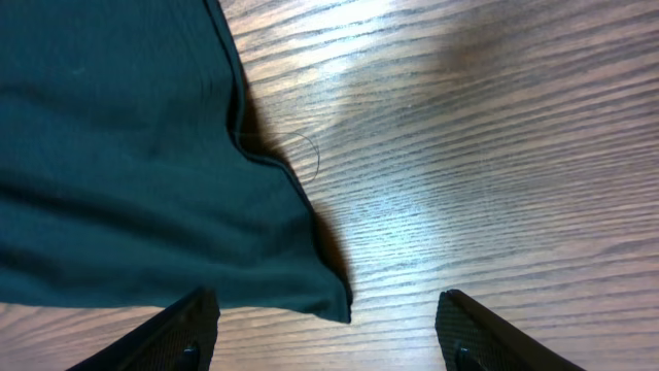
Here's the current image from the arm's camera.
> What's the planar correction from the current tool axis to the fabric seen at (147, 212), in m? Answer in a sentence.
The in-plane displacement from the gripper axis to the fabric seen at (147, 212) amounts to 0.118 metres left and 0.037 metres down.
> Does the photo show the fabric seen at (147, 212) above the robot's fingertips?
Yes.
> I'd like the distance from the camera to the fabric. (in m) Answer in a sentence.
The fabric appears at a camera distance of 0.219 metres.
